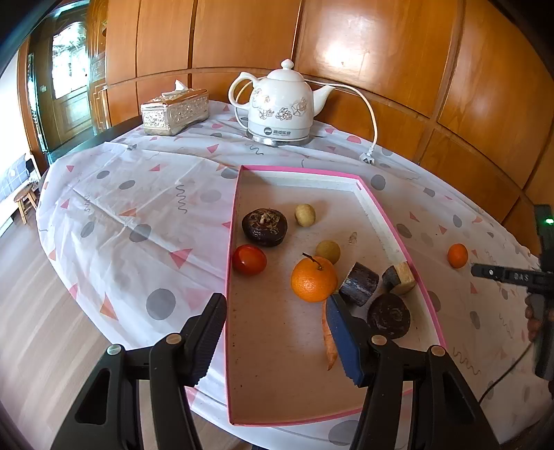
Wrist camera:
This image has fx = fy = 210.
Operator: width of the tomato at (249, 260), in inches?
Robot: 1.2 inches
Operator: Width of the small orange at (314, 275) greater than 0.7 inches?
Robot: yes
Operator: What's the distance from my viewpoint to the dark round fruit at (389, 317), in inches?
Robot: 6.2 inches
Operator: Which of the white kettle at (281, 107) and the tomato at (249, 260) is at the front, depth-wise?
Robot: the tomato
